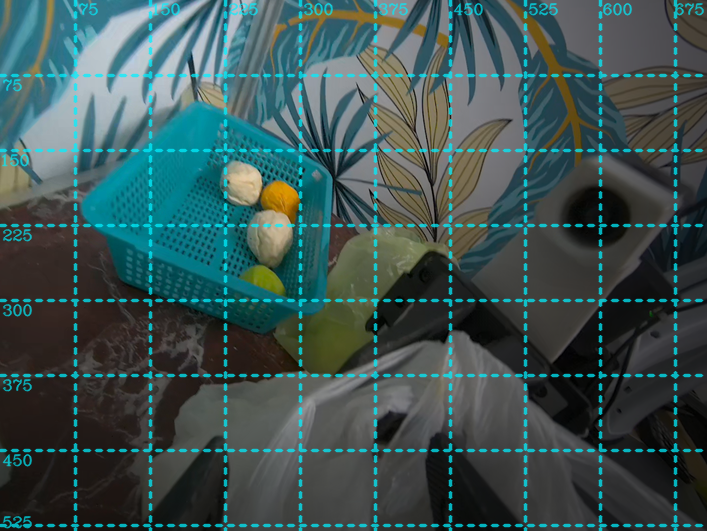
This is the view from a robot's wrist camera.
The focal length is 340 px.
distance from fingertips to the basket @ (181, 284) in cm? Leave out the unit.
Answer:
33
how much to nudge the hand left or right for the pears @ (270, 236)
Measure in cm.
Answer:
left 9
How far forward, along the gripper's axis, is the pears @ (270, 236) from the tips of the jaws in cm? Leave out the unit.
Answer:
40
